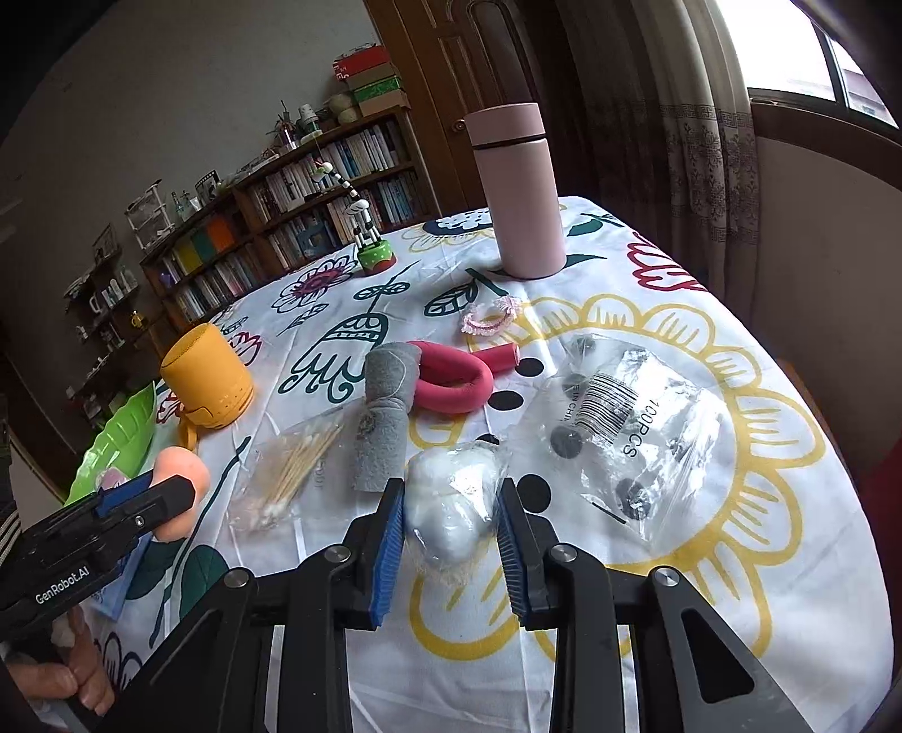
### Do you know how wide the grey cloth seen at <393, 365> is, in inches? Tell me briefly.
The grey cloth seen at <393, 365> measures 1.0 in across.

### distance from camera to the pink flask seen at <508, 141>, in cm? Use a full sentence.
The distance between the lens and the pink flask seen at <508, 141> is 21.1 cm.

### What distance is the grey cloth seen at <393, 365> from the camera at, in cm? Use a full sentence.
The estimated depth of the grey cloth seen at <393, 365> from the camera is 19.1 cm.

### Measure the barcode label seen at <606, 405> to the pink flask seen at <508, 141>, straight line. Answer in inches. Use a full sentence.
The barcode label seen at <606, 405> and the pink flask seen at <508, 141> sit about 8.3 in from each other.

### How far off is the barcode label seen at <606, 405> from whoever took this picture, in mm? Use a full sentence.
The distance between the lens and the barcode label seen at <606, 405> is 152 mm.

